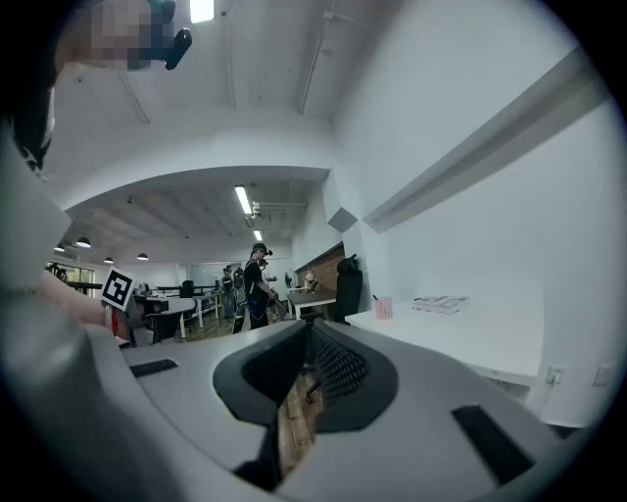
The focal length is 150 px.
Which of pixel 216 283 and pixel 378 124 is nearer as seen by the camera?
pixel 378 124

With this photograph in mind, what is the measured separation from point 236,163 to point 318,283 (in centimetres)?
282.2

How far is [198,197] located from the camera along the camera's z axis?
3.40 m

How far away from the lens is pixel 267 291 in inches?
77.33

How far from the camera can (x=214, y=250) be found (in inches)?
211.00

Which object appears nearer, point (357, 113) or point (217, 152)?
point (357, 113)

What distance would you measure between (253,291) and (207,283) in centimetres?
478.5

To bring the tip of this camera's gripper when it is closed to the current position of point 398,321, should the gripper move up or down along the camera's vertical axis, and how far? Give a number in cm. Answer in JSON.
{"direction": "down", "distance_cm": 27.7}

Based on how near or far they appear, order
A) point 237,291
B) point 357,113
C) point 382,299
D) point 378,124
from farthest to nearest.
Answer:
point 237,291 → point 357,113 → point 378,124 → point 382,299

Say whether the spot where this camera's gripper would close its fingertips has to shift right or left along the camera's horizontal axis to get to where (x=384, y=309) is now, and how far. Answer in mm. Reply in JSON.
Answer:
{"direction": "right", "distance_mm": 350}

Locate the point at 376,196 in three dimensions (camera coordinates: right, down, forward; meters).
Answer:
(0.505, -0.422, 1.103)

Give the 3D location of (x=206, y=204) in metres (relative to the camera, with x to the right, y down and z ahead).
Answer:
(-3.223, -1.335, 3.769)

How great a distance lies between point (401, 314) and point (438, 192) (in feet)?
2.50

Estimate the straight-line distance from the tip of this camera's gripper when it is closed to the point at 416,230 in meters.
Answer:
1.12

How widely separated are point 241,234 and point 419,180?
6200 millimetres

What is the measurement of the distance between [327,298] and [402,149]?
66.46 inches

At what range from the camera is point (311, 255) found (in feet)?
11.49

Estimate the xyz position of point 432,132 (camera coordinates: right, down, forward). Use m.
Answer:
(0.640, -0.627, 0.544)

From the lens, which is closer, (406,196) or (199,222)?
(406,196)

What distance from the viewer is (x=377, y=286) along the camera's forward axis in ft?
4.04

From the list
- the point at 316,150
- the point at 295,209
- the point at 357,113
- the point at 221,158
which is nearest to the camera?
the point at 357,113

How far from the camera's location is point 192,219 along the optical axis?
439.6 centimetres

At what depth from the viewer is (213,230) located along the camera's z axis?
5.40m

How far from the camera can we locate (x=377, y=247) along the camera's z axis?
1.32m

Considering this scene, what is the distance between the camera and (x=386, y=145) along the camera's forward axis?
90.1 centimetres

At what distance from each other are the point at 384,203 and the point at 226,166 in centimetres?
153.8

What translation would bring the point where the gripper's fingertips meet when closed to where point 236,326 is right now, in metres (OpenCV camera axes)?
(-1.114, 1.065, 1.760)
